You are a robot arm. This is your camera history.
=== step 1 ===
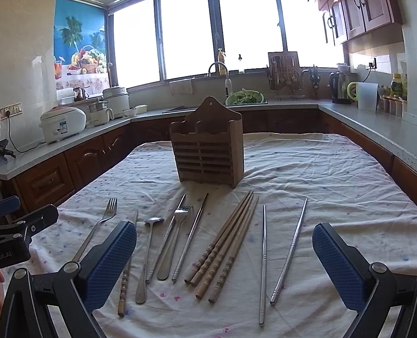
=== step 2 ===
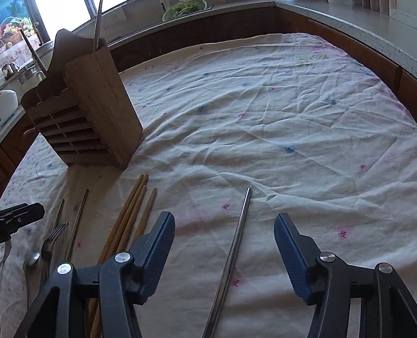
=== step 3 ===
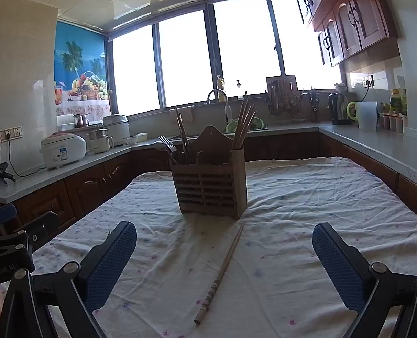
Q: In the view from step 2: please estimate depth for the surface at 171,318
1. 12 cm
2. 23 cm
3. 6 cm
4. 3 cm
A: 1. 12 cm
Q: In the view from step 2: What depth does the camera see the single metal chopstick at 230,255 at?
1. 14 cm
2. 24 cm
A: 1. 14 cm
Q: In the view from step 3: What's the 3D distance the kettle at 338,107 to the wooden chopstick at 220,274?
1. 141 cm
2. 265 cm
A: 1. 141 cm
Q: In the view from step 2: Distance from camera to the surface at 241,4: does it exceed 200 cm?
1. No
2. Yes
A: 1. No
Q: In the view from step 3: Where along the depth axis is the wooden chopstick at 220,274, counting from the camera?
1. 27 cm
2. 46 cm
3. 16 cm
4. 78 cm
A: 1. 27 cm
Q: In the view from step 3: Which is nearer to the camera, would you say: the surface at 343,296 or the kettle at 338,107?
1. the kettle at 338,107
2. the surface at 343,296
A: 2. the surface at 343,296
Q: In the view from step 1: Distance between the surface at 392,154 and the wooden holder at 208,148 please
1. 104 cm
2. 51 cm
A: 2. 51 cm
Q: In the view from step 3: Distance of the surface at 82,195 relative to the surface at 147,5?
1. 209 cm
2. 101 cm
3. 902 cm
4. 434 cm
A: 1. 209 cm
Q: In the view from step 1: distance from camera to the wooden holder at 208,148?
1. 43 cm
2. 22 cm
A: 1. 43 cm
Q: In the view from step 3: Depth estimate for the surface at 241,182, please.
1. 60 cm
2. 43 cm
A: 2. 43 cm
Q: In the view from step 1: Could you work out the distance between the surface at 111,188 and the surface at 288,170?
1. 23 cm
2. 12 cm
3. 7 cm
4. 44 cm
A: 4. 44 cm
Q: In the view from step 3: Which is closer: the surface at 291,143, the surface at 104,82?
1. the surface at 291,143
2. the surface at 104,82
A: 1. the surface at 291,143
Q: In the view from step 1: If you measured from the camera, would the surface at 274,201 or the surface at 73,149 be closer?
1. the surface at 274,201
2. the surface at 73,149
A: 1. the surface at 274,201
